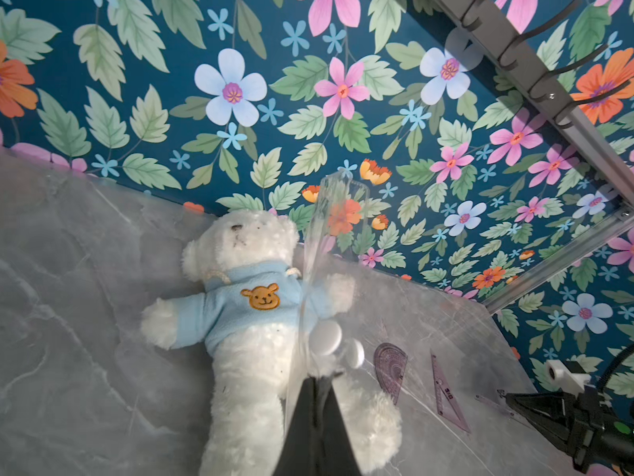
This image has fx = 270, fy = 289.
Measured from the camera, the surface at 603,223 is 0.625 meters away.
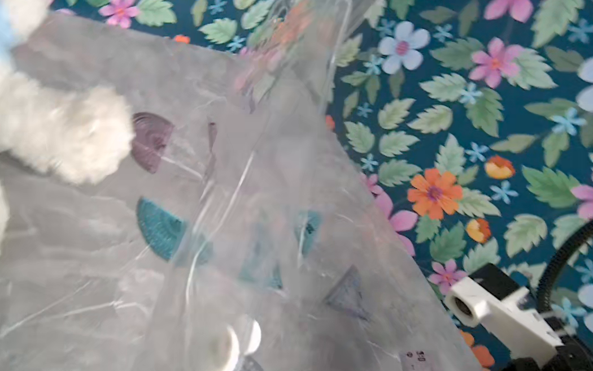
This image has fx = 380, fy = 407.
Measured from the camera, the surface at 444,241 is 0.822 meters away.
